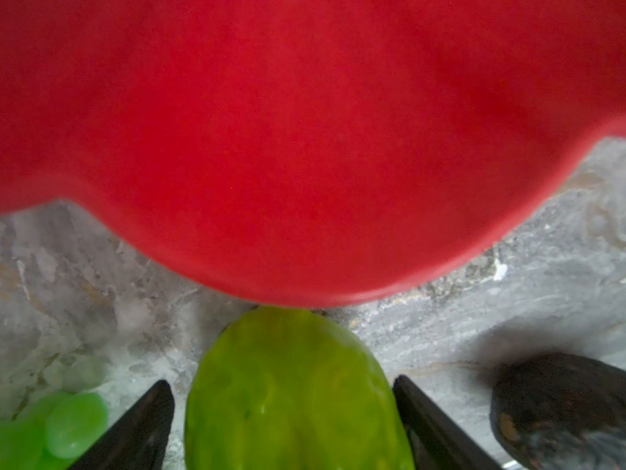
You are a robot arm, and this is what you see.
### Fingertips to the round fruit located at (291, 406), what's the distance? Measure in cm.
Around 2.8 cm to the round fruit located at (291, 406).

